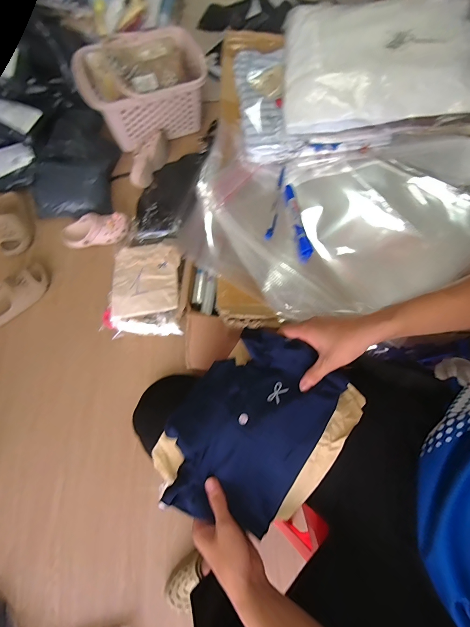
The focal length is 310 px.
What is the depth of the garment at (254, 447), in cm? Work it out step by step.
Edge pixels: (296, 340), (195, 518)
Physical size: about 28.5 cm
Apparent size = sqrt((296 - 195)^2 + (518 - 340)^2) = 205 px
Depth = focal length * physical size / apparent size = 310 * 28.5 / 205 = 43.1 cm
